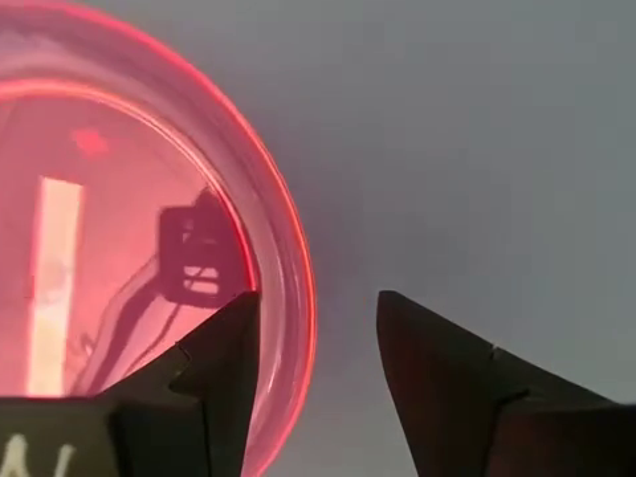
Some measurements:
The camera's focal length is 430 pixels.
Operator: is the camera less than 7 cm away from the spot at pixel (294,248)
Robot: no
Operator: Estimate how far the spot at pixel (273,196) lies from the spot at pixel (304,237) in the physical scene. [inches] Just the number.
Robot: 0.5
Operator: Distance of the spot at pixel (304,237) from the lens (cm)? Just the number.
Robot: 11.3
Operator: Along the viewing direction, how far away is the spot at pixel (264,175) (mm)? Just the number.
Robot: 111
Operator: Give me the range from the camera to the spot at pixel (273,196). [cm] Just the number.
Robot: 11.2
